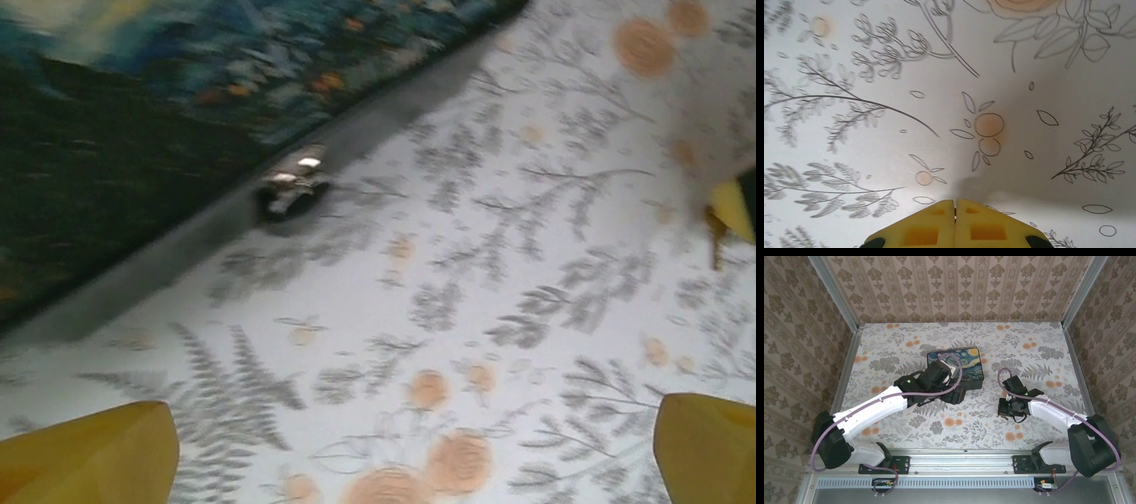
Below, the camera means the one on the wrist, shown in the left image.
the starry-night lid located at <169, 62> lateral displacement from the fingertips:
Left: 3.2 in
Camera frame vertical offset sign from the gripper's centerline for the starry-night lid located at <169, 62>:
Up
